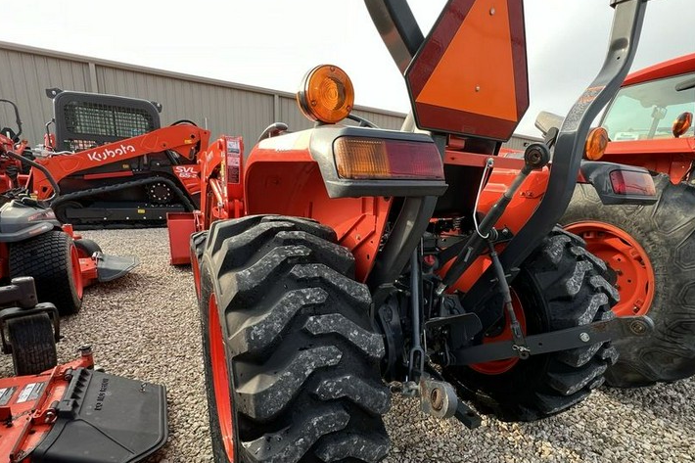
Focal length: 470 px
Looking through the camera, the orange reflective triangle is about 36.2 inches away.
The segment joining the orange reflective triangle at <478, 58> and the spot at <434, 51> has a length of 4.4 inches.
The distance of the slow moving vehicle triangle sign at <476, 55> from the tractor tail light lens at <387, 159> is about 12.9 inches.
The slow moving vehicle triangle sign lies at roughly 36.0 inches from the camera.
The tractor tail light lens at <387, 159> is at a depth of 30.3 inches.
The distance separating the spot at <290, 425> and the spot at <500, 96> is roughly 29.9 inches.
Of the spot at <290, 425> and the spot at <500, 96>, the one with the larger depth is the spot at <500, 96>.
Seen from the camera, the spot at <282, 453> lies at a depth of 30.2 inches.
